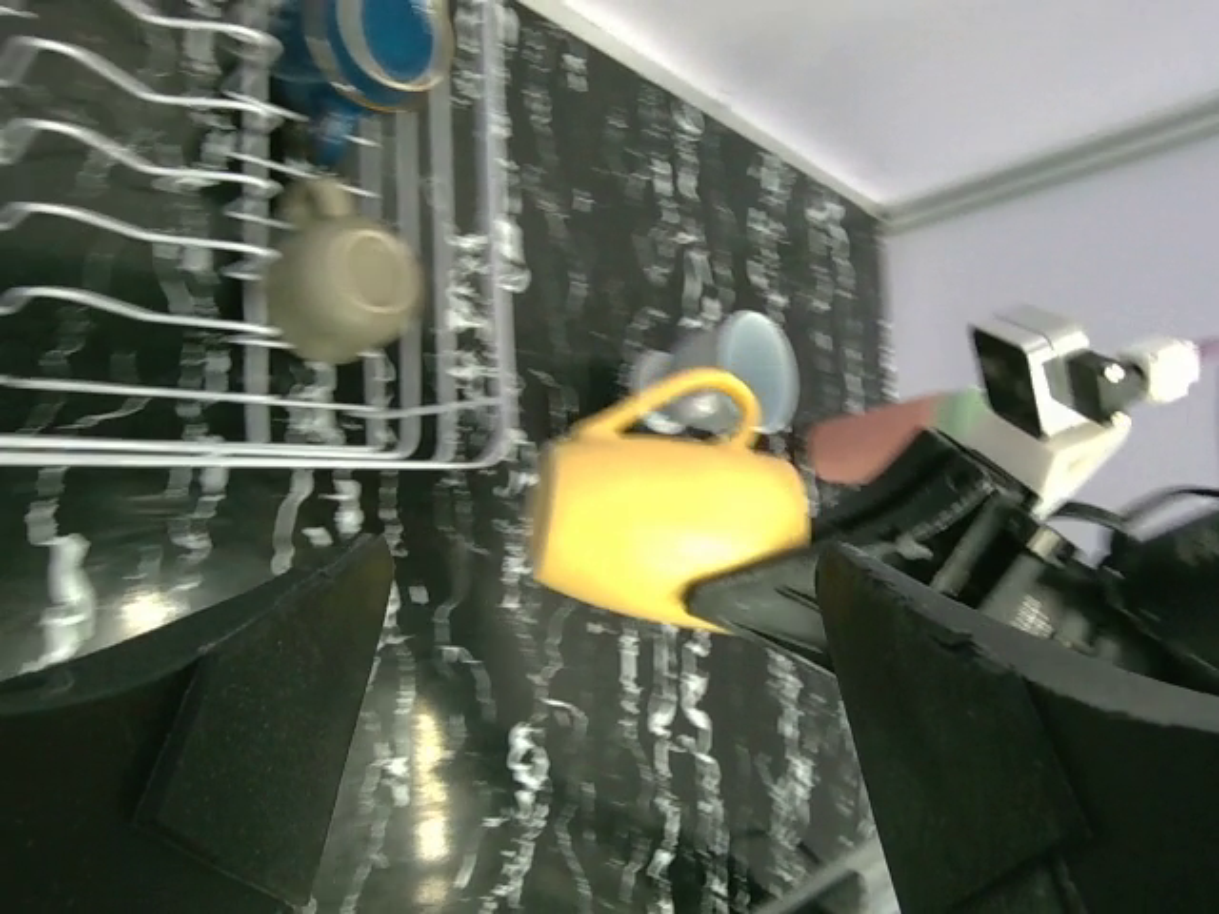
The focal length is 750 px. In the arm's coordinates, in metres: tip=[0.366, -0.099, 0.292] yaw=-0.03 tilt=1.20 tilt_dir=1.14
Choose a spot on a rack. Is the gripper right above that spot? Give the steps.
Rack: at (353, 423)
Where the gripper would land: (183, 573)
Error right in the image ≈ 0.077 m
Error up in the image ≈ 0.084 m
Image right, in the arm's axes = (cos(yaw), sin(yaw)) = (cos(-0.03), sin(-0.03)) = (1.000, -0.030)
Image up, in the arm's axes = (-sin(yaw), cos(yaw)) = (0.030, 1.000)
Move = error right × image right + error up × image up = 0.077 × (1.000, -0.030) + 0.084 × (0.030, 1.000) = (0.080, 0.082) m
Goal = tip + move = (0.366, -0.099) + (0.080, 0.082) = (0.446, -0.017) m
Distance to move = √(0.080² + 0.082²) = 0.115 m
Lined up (within 0.02 m)? 0.115 ≥ 0.02, so no
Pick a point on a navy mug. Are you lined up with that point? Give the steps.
Navy mug: at (357, 58)
Where the gripper would land: (183, 573)
Error right in the image ≈ 0.018 m
Error up in the image ≈ 0.224 m
Image right, in the arm's axes = (cos(yaw), sin(yaw)) = (cos(-0.03), sin(-0.03)) = (1.000, -0.030)
Image up, in the arm's axes = (-sin(yaw), cos(yaw)) = (0.030, 1.000)
Move = error right × image right + error up × image up = 0.018 × (1.000, -0.030) + 0.224 × (0.030, 1.000) = (0.025, 0.223) m
Goal = tip + move = (0.366, -0.099) + (0.025, 0.223) = (0.391, 0.124) m
Distance to move = √(0.025² + 0.223²) = 0.224 m
Lined up (within 0.02 m)? 0.224 ≥ 0.02, so no
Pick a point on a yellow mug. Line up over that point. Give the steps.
Yellow mug: at (640, 515)
Where the gripper would land: (183, 573)
Error right in the image ≈ 0.105 m
Error up in the image ≈ 0.023 m
Image right, in the arm's axes = (cos(yaw), sin(yaw)) = (cos(-0.03), sin(-0.03)) = (1.000, -0.030)
Image up, in the arm's axes = (-sin(yaw), cos(yaw)) = (0.030, 1.000)
Move = error right × image right + error up × image up = 0.105 × (1.000, -0.030) + 0.023 × (0.030, 1.000) = (0.106, 0.020) m
Goal = tip + move = (0.366, -0.099) + (0.106, 0.020) = (0.472, -0.079) m
Distance to move = √(0.106² + 0.020²) = 0.108 m
Already lined up (within 0.02 m)? 0.108 ≥ 0.02, so no
